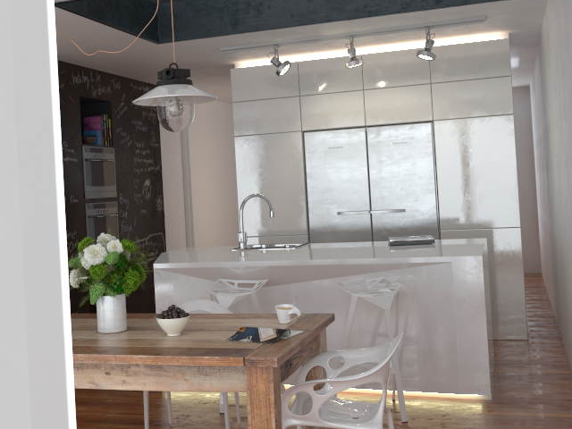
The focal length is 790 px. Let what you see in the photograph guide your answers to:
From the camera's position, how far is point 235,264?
17.0 ft

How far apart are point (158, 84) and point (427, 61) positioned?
12.5ft

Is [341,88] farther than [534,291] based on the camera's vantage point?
No

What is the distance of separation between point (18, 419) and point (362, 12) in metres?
4.97

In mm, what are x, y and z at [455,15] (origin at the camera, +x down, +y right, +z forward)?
(-1438, 1220, 5765)

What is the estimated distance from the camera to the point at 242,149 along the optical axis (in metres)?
7.15

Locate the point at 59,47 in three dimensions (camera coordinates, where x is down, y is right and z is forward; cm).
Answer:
(-128, -174, 593)

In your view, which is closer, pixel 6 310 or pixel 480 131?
pixel 6 310

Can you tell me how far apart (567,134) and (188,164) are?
5.40 meters

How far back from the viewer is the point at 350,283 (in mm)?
4830

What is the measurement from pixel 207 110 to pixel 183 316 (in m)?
6.72

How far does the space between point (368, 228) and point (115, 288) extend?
12.3 ft

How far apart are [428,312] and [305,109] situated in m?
2.67

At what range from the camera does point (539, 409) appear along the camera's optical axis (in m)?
4.66

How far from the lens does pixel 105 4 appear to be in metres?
5.18

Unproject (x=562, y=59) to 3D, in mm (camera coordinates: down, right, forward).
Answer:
(-860, 1526, 4470)

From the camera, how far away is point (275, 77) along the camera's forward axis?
703 cm

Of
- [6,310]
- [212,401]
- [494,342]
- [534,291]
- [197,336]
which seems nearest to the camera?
[6,310]

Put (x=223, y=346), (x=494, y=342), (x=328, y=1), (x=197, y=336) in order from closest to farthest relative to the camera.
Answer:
(x=223, y=346), (x=197, y=336), (x=328, y=1), (x=494, y=342)

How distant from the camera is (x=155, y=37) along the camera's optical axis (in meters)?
5.93

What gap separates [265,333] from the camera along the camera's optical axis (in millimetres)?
3214

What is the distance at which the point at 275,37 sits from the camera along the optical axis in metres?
6.14

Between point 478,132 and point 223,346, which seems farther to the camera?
point 478,132
